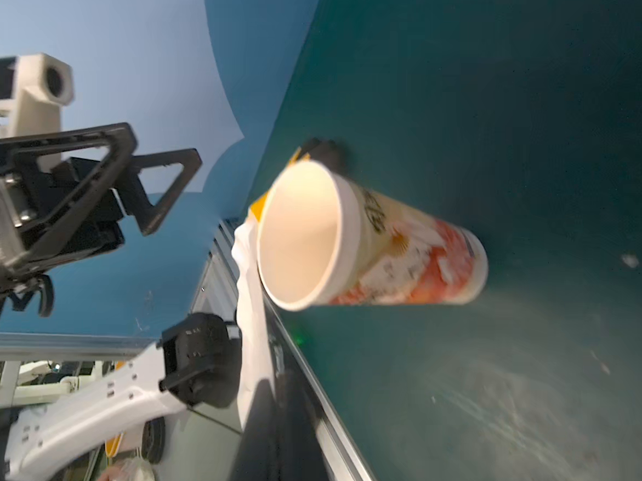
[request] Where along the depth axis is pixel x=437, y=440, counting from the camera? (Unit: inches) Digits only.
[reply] 13.1
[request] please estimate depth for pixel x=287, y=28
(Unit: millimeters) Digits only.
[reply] 579
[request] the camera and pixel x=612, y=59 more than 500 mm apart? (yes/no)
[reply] no
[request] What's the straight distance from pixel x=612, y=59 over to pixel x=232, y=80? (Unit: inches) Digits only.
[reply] 18.9
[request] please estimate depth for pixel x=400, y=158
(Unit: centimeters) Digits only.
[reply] 40.2
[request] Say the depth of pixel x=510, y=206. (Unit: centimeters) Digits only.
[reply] 31.4
